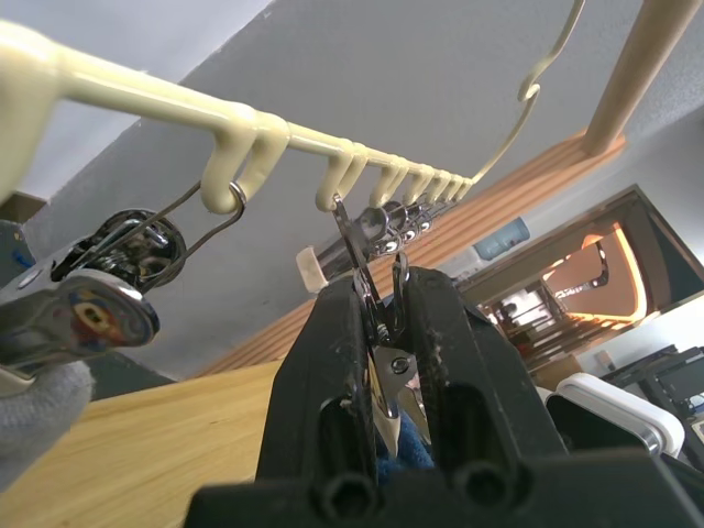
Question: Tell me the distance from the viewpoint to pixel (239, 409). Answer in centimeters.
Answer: approx. 44.7 centimeters

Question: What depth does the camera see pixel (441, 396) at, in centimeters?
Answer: approx. 6.5 centimeters

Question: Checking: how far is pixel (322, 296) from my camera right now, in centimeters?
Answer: approx. 9.3 centimeters

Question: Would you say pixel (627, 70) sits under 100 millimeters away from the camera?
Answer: no

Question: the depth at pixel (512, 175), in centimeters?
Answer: approx. 45.9 centimeters

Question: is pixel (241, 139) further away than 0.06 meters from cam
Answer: yes

